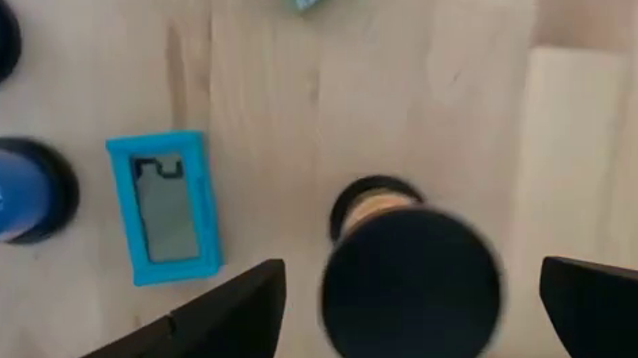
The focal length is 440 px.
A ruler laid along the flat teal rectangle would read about 6 centimetres.
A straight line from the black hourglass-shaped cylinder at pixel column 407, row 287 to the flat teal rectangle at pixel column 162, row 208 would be 13 centimetres long.
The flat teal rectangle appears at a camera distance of 18 centimetres.
